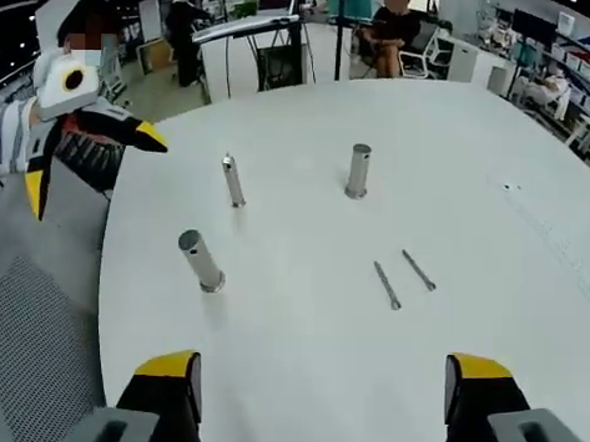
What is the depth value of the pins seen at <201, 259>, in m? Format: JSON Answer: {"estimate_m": 0.202}
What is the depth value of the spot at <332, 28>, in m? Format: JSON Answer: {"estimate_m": 1.660}
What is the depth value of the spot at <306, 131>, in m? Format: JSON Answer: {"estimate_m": 0.428}
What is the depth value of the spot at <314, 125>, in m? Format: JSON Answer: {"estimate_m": 0.442}
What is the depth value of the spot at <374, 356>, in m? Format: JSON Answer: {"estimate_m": 0.185}
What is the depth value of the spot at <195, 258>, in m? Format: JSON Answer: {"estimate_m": 0.197}
